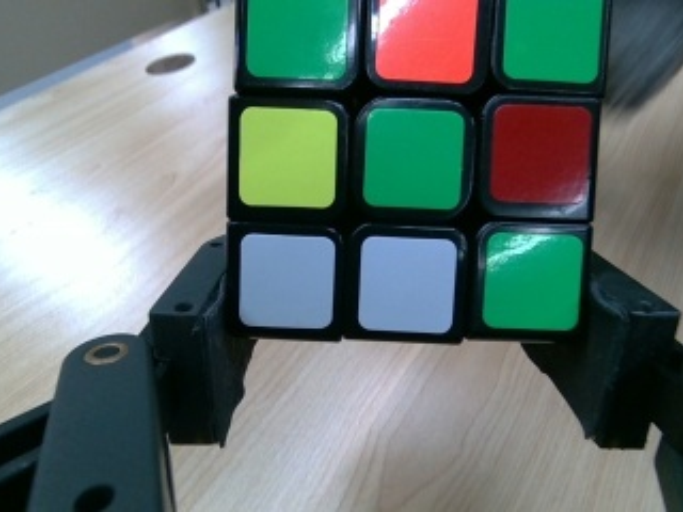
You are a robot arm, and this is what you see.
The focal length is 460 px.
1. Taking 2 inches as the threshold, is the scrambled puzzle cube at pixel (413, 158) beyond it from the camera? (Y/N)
Y
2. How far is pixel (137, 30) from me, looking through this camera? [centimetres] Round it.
164 centimetres
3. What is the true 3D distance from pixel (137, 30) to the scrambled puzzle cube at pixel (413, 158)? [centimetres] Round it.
190 centimetres
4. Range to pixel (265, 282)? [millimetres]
76 millimetres
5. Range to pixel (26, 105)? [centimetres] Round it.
42 centimetres
